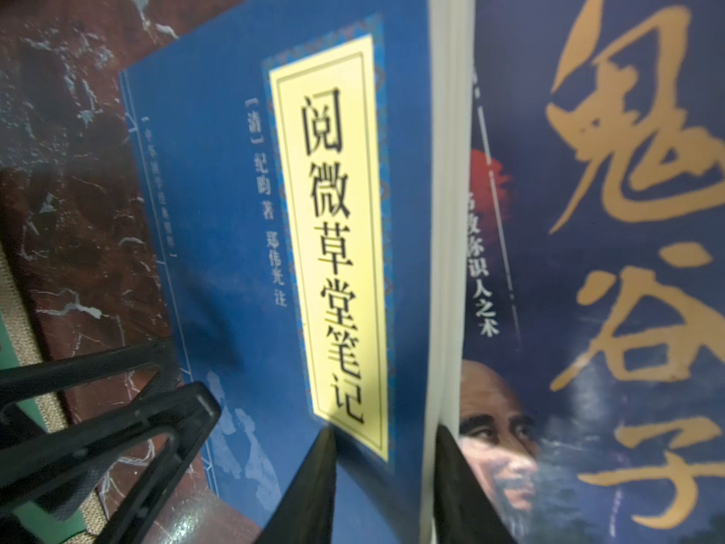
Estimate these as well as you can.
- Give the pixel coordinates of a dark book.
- (660, 236)
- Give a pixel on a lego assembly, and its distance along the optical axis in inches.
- I can't tell, because I don't see any lego assembly.
